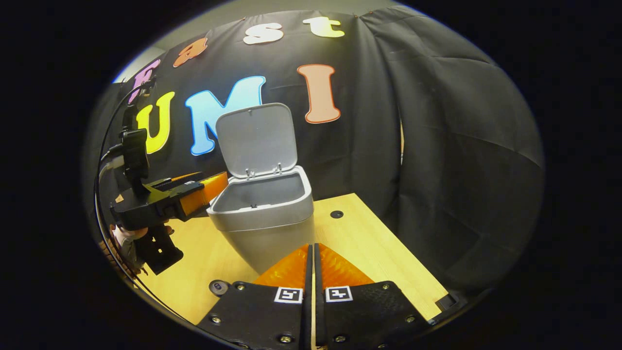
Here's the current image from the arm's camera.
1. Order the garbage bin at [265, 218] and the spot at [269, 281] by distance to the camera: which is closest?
spot at [269, 281]
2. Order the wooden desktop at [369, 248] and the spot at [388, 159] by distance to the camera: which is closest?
wooden desktop at [369, 248]
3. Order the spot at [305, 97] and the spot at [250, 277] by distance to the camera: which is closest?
spot at [250, 277]
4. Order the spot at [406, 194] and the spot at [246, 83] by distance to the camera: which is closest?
spot at [246, 83]
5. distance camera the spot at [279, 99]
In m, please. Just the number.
0.502
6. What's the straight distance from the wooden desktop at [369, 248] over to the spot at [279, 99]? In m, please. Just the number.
0.645
